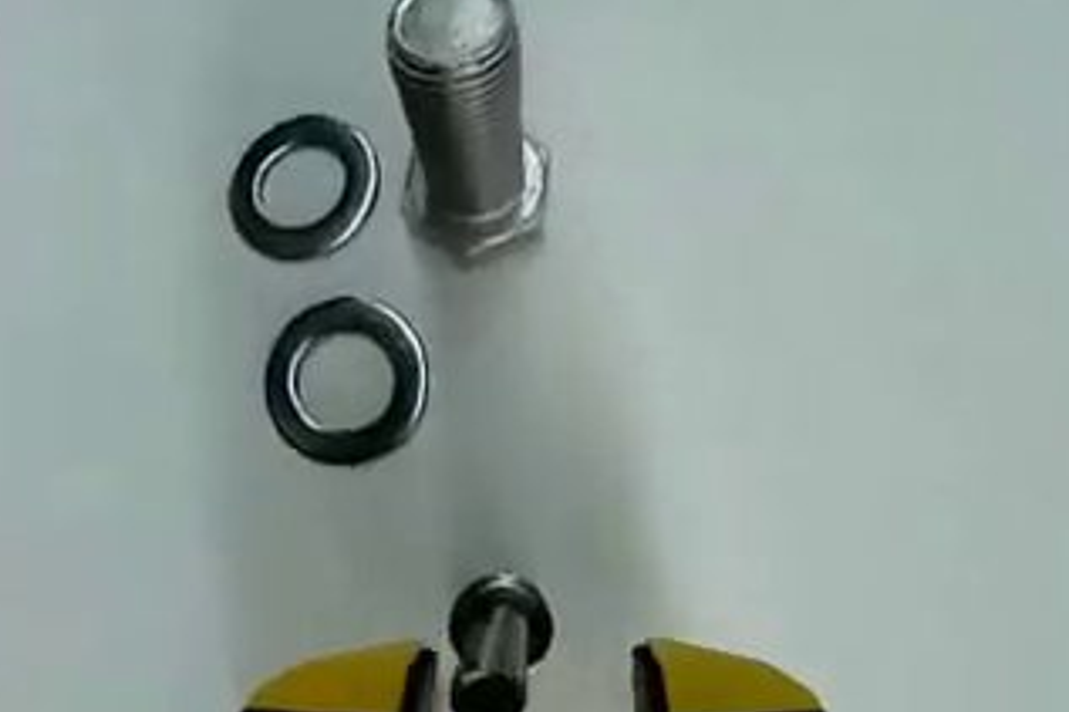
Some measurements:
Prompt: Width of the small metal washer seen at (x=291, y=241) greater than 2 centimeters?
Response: yes

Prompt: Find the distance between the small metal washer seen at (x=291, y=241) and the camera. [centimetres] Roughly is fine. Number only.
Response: 16

